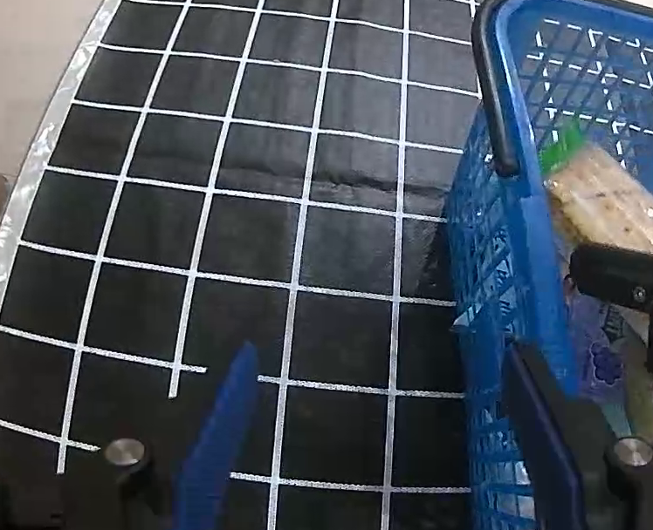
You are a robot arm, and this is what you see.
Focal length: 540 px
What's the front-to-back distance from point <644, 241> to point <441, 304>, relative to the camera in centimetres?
9.6

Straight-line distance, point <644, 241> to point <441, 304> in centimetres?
11.6

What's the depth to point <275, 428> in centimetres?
23.9

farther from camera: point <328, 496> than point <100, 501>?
Yes

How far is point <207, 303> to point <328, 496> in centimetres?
10.8

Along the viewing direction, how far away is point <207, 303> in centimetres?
25.7

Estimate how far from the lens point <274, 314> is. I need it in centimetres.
25.9

